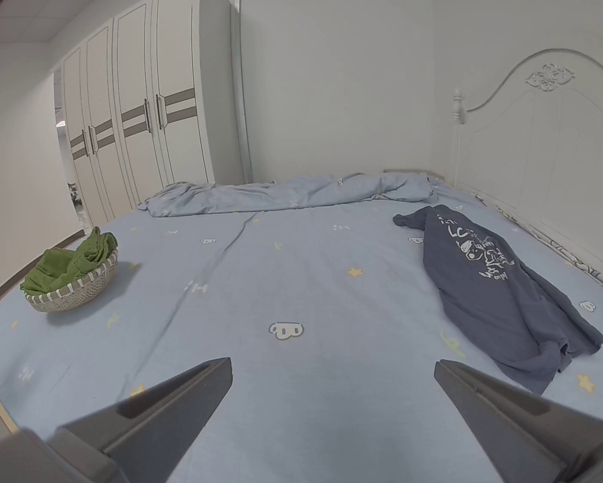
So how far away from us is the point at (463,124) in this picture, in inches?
around 37.9 in
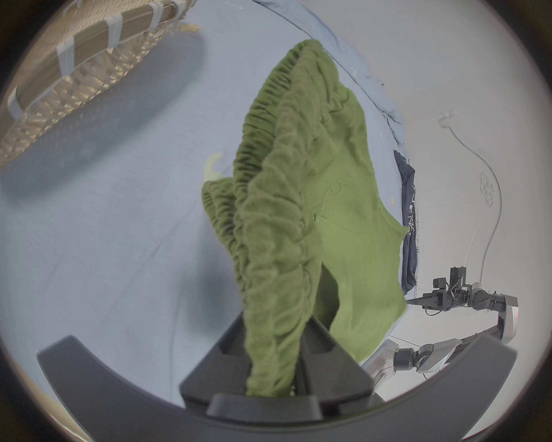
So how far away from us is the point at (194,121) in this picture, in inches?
around 3.9 in
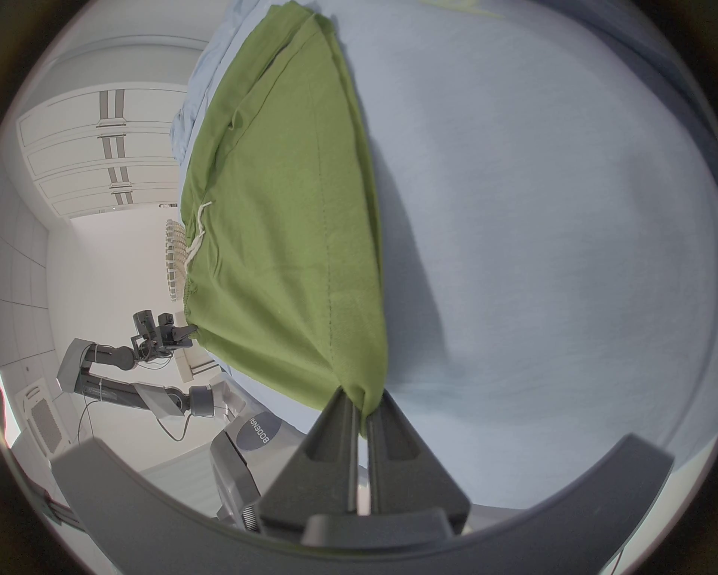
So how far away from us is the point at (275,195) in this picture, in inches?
around 4.6 in
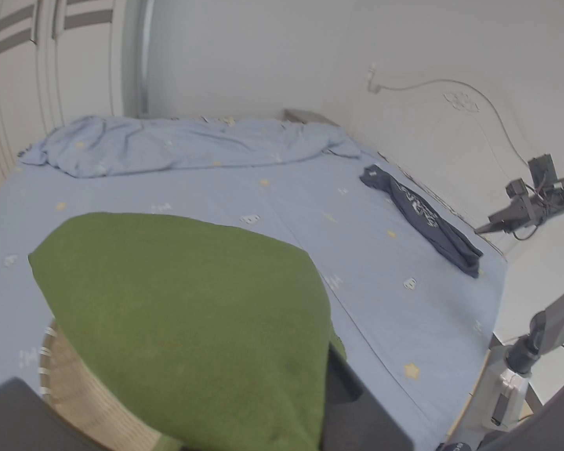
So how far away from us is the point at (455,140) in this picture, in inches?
around 32.5 in
